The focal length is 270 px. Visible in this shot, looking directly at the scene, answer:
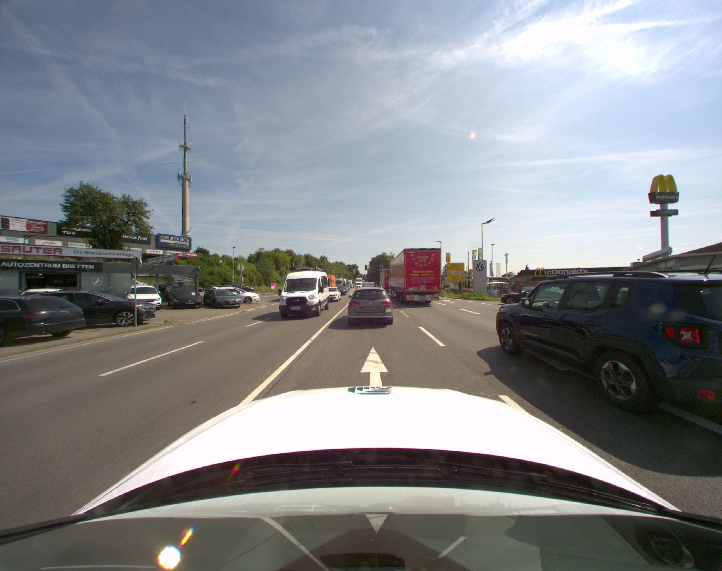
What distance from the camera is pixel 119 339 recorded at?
8.90 m

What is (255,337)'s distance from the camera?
858 centimetres

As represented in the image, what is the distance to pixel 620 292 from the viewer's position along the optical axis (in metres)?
3.37

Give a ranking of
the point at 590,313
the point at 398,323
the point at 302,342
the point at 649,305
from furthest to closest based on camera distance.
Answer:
1. the point at 398,323
2. the point at 302,342
3. the point at 590,313
4. the point at 649,305

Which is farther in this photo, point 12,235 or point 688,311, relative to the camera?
point 12,235

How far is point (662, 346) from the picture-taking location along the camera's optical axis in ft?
8.94

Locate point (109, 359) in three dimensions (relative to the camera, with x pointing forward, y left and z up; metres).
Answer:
(6.40, 6.09, -1.76)

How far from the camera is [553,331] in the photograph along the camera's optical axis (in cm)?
431

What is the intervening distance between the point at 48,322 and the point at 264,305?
57.0 feet

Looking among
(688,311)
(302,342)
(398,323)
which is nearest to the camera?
(688,311)

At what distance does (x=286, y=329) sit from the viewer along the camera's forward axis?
964cm

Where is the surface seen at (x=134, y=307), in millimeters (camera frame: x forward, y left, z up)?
(11543, 9917, -1009)

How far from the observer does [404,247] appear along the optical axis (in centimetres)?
1839

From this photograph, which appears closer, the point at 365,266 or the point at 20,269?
the point at 20,269

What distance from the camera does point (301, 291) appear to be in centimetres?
1426

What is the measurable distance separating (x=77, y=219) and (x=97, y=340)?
1684 inches

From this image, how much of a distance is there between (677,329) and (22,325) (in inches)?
561

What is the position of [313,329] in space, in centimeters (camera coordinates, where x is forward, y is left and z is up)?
(936, 183, -157)

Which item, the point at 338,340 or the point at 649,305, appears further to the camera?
the point at 338,340

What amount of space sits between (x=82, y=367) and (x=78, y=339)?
14.4 ft

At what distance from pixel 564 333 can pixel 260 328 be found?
31.7 ft

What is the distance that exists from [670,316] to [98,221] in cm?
5475

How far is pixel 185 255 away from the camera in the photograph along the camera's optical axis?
65042 millimetres
